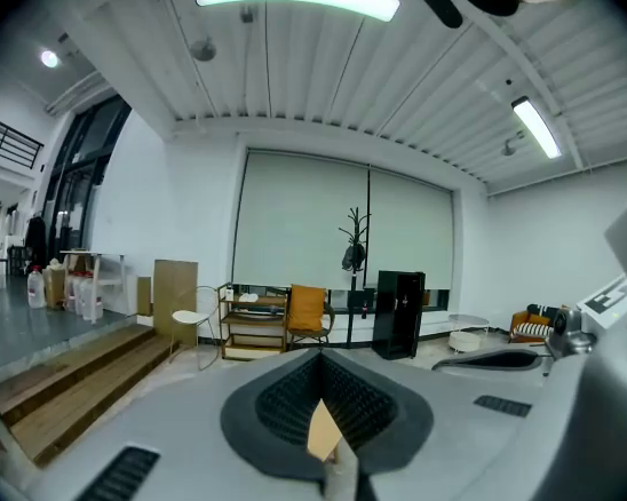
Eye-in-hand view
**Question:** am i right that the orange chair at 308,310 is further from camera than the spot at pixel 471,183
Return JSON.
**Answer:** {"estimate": false}

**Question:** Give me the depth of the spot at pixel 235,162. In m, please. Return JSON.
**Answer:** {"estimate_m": 2.07}

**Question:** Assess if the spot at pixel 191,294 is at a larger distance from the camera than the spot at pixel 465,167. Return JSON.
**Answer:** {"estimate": false}

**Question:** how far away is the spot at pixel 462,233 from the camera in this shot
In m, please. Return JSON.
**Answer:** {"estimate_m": 2.53}

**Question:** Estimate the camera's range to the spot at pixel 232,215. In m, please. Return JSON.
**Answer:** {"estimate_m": 2.09}

